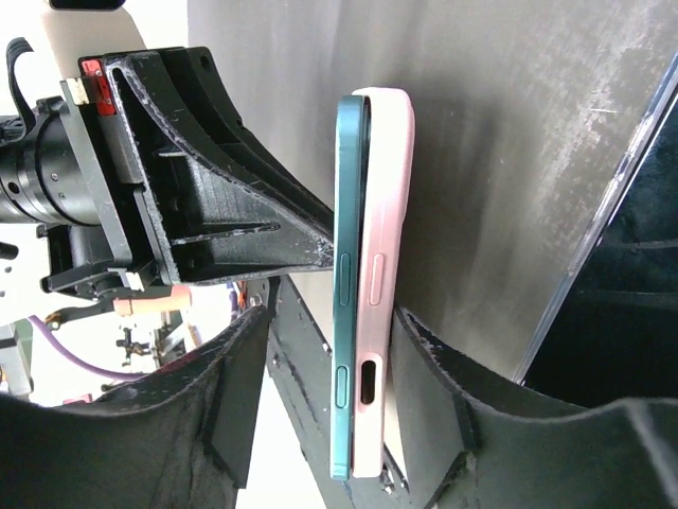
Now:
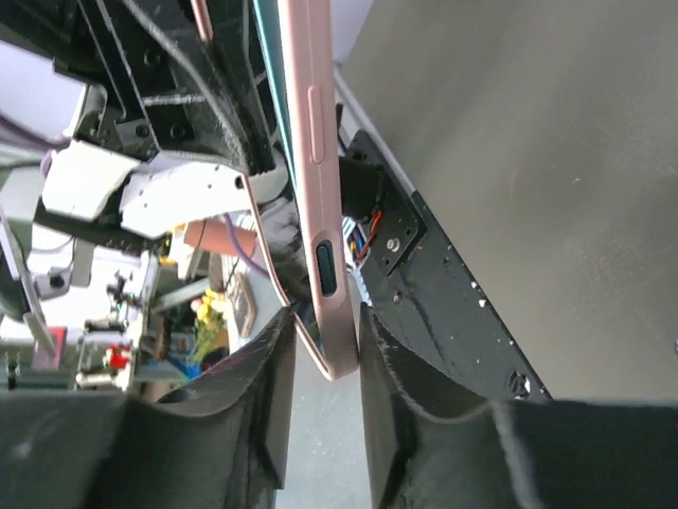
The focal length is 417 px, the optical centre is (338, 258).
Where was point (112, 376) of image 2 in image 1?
hidden
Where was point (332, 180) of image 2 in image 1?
moved
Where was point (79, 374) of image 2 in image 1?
hidden
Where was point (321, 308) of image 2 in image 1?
moved
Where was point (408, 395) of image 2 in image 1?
on the gripper
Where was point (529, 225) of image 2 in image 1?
hidden
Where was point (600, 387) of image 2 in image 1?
hidden
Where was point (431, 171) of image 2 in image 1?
hidden
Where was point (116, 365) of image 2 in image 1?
hidden
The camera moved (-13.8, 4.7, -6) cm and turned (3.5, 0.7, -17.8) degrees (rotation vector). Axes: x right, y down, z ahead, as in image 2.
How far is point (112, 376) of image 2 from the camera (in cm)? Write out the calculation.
Match in image 1: hidden, so can't triangulate
Estimated depth: about 290.6 cm
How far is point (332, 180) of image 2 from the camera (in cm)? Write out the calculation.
Match in image 1: it moved, so can't triangulate
Estimated depth: about 10.2 cm
